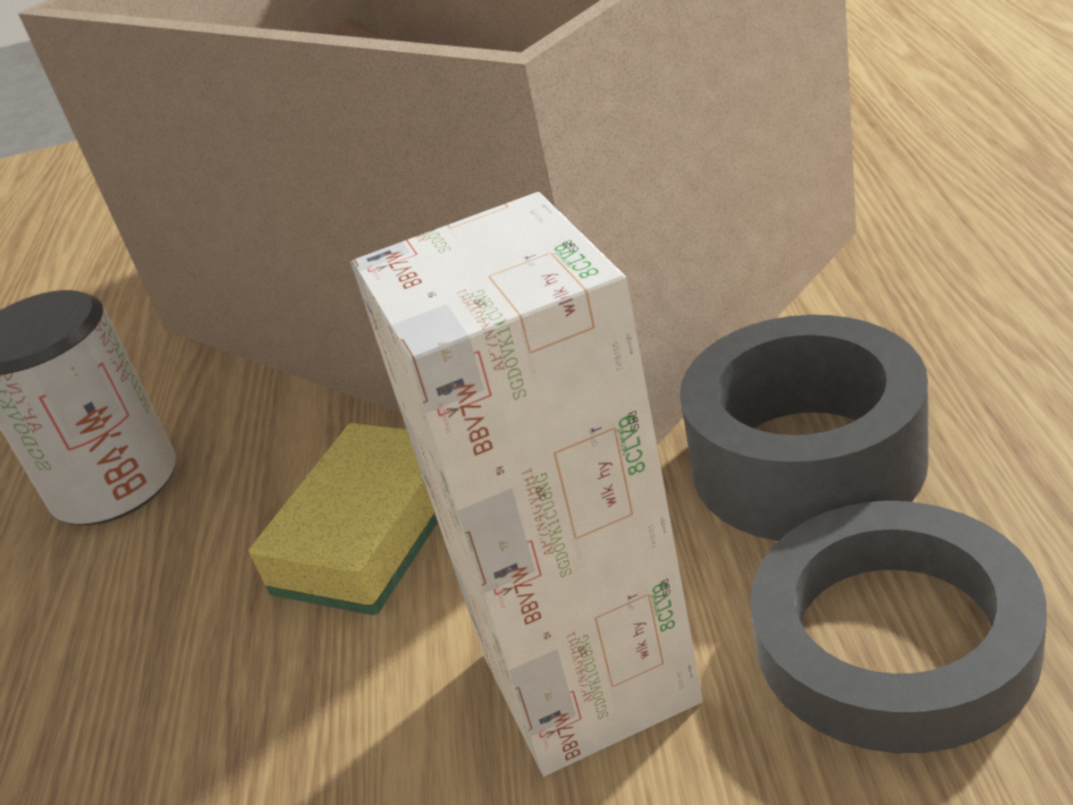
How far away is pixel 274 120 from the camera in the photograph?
0.583 meters

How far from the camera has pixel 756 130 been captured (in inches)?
23.86

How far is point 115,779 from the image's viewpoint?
0.502m

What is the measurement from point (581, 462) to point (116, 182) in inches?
18.18

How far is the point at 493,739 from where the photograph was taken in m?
0.480

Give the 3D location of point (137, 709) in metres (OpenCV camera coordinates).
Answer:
(-0.179, 0.138, 0.532)

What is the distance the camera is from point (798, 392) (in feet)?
1.955

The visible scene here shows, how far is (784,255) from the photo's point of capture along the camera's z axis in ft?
2.178

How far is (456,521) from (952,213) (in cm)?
46.1

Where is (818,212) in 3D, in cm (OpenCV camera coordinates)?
(16.2, -10.9, 68.3)

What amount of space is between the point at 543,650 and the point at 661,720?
74 millimetres

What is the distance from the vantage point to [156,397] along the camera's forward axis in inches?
29.17

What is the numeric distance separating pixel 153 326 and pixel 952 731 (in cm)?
59.2

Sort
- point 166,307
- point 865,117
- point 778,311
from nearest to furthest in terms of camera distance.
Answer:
point 778,311, point 166,307, point 865,117

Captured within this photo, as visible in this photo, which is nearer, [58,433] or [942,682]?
[942,682]

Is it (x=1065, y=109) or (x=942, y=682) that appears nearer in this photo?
(x=942, y=682)

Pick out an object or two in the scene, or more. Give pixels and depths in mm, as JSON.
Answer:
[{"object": "can", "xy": [79, 410], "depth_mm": 605}]

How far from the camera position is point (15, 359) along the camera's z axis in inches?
22.97
